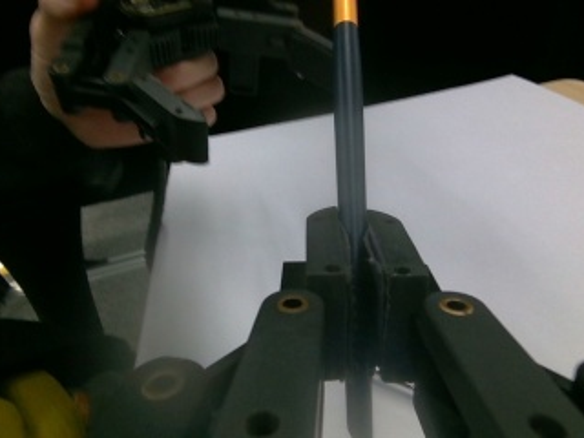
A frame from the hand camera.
For this image, is the camera closer to pixel (444, 323) or not, when compared with pixel (511, 252)? Answer yes or no.
=> Yes.
How far does pixel (125, 281) lie from the point of view of this shot (centimetres)?
=> 142.2
Pick the nearer of pixel (411, 168) and pixel (300, 254).
=> pixel (300, 254)
How far into the scene is pixel (424, 219), counting from the camera (centimetres)?
=> 33.6
